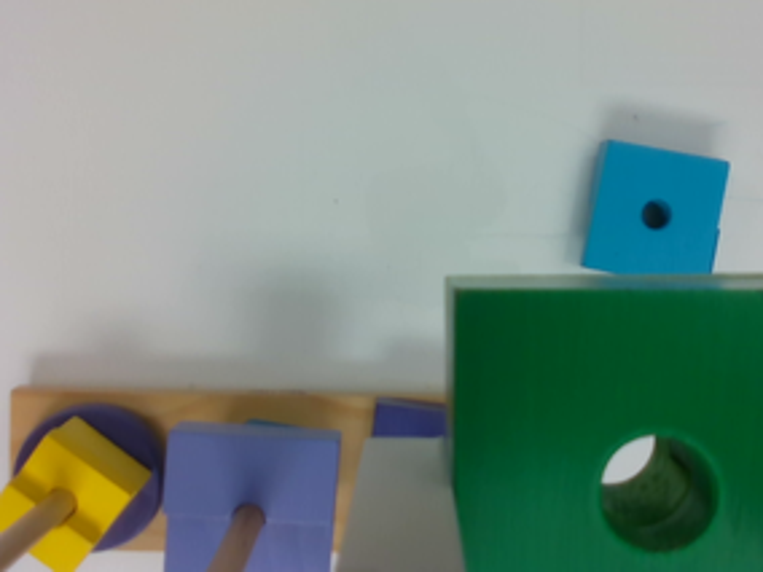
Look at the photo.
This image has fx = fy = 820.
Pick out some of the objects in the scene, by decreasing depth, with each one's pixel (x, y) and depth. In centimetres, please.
1. blue block: [656, 210], 45.9 cm
2. wooden peg board: [162, 409], 44.4 cm
3. purple block: [393, 417], 43.6 cm
4. purple round disc: [130, 433], 42.0 cm
5. yellow block: [103, 479], 38.7 cm
6. blue block: [291, 473], 37.8 cm

